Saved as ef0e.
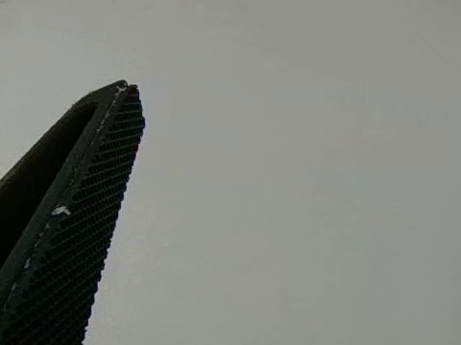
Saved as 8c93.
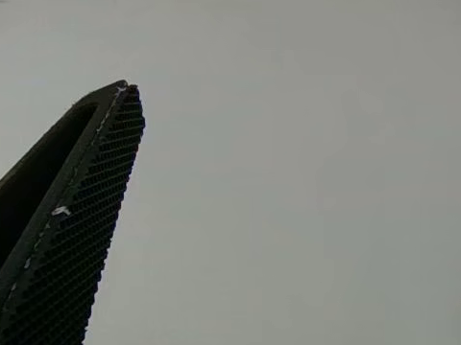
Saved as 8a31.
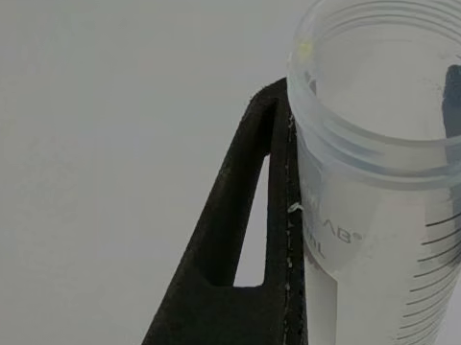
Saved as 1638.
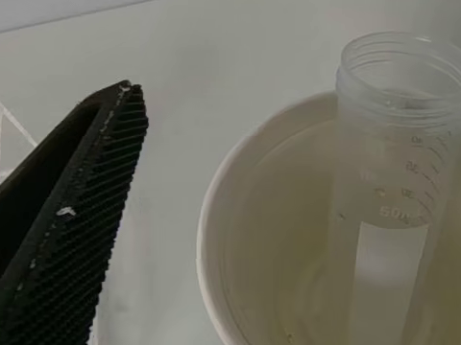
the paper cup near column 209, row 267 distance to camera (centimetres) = 14.1
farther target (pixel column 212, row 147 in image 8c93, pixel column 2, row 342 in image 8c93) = pixel column 212, row 147 in image 8c93
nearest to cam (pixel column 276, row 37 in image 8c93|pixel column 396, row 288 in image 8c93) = pixel column 396, row 288 in image 8c93
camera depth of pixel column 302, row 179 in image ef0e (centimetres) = 30.9
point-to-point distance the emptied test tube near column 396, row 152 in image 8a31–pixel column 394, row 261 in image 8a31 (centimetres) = 3.4
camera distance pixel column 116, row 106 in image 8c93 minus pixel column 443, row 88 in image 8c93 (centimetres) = -23.3
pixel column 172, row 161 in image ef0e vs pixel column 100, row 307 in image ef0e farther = pixel column 172, row 161 in image ef0e
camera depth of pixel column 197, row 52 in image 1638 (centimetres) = 28.5
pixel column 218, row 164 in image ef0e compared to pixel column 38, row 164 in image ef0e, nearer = pixel column 38, row 164 in image ef0e
